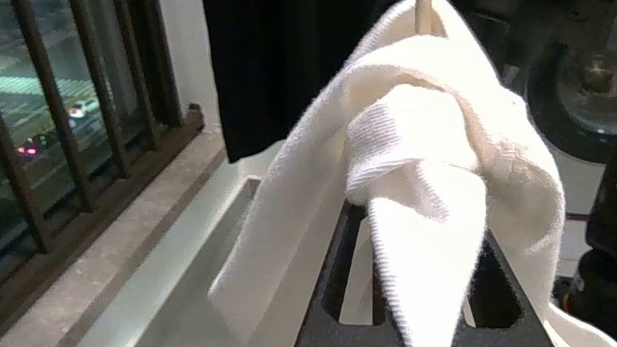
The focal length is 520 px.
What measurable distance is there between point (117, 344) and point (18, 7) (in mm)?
621

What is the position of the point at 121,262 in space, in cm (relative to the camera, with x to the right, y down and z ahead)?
(-34.1, 16.4, 98.3)

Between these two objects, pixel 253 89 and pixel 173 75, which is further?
pixel 173 75

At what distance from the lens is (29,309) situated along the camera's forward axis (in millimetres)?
894

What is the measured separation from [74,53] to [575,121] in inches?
48.05

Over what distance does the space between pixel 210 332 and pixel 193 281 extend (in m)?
0.145

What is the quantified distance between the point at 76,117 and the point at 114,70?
0.149 m

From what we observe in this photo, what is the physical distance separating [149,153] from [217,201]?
0.789 feet

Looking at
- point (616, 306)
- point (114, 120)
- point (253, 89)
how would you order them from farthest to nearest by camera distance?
point (114, 120)
point (253, 89)
point (616, 306)

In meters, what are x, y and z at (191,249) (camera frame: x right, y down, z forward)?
(-0.279, 0.182, 1.281)

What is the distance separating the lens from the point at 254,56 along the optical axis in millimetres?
757

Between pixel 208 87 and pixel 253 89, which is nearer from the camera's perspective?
pixel 253 89

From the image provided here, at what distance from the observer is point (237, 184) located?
1512 millimetres

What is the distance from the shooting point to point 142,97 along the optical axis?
1224 mm

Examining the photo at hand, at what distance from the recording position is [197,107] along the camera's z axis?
139.5 cm

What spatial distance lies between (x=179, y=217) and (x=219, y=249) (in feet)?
0.634

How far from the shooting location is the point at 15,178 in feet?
2.922

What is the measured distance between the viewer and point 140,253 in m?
1.018

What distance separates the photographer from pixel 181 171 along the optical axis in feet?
4.104

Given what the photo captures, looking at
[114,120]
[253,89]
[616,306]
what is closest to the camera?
[616,306]

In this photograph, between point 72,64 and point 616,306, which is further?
point 72,64

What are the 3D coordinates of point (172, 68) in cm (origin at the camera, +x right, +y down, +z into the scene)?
(-32.4, -25.1, 129.6)

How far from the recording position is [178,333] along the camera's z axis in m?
1.175
